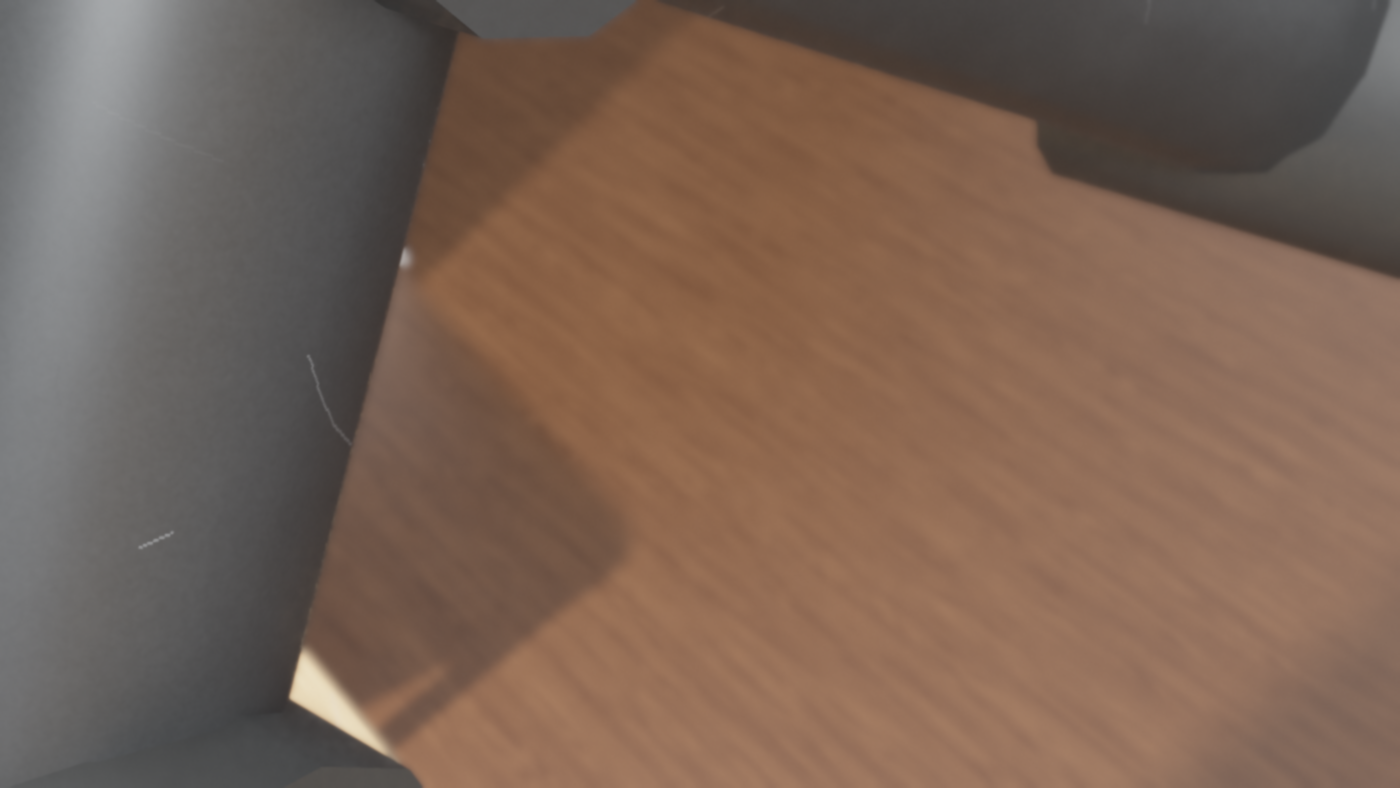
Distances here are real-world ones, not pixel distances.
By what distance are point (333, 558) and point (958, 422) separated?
71.3cm

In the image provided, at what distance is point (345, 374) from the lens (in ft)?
0.569

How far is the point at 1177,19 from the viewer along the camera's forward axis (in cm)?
24.9

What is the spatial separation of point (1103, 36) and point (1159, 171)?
0.295 ft

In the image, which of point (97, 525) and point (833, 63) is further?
point (833, 63)

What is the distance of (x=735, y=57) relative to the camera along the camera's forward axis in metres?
2.489

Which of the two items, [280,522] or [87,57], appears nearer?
[87,57]

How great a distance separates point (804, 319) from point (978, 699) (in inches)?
23.87

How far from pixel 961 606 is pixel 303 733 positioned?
1.506 meters

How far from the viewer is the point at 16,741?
16.1 cm

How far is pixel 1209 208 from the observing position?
330mm

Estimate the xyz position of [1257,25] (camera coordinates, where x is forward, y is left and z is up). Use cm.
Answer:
(26.1, -9.0, 6.0)

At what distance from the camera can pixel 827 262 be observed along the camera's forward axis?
2088 millimetres

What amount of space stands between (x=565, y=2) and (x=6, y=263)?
0.059m

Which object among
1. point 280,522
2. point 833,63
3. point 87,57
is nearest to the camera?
point 87,57

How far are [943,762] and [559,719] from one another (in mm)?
368

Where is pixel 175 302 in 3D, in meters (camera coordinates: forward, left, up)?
(0.154, 0.050, 0.009)

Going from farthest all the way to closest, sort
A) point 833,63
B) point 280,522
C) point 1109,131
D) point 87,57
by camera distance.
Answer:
point 833,63
point 1109,131
point 280,522
point 87,57

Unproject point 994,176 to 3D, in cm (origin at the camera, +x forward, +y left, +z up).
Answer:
(221.7, -40.4, 29.8)

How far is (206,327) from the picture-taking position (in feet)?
0.511

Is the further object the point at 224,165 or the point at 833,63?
the point at 833,63

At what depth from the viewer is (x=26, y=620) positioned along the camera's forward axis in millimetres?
158

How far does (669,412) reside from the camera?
1.884 m
